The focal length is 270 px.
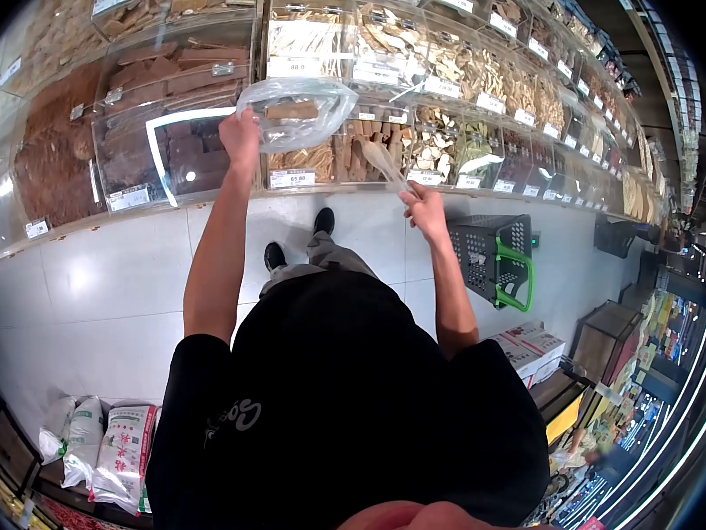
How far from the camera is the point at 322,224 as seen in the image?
1.396 meters

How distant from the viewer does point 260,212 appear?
1.270 meters

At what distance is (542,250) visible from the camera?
6.786 feet

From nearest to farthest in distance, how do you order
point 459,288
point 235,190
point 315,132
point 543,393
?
point 235,190 < point 459,288 < point 315,132 < point 543,393

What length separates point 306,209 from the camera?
4.423 ft

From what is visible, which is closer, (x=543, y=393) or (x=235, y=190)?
(x=235, y=190)

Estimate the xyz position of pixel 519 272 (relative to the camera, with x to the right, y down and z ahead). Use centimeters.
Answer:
(99.2, 3.1, 139.2)

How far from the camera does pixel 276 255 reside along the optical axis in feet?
4.304

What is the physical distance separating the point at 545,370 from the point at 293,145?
2.379m

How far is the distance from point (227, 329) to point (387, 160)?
0.447 metres

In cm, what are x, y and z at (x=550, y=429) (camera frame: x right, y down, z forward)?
(165.5, 129.7, 146.5)

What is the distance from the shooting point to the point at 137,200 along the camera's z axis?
41.4cm

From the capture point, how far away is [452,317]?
1.440ft

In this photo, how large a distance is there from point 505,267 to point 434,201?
1.211 meters

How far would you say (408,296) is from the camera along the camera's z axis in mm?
1686

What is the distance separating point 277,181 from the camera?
0.562 meters

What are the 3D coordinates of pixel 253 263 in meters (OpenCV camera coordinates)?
(-0.513, -0.011, 1.342)

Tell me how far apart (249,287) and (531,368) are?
6.638 feet

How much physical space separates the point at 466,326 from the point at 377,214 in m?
1.075

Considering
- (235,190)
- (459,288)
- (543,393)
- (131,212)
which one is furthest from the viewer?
(543,393)

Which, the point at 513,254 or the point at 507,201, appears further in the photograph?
the point at 507,201

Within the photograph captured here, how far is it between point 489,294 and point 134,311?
6.018ft
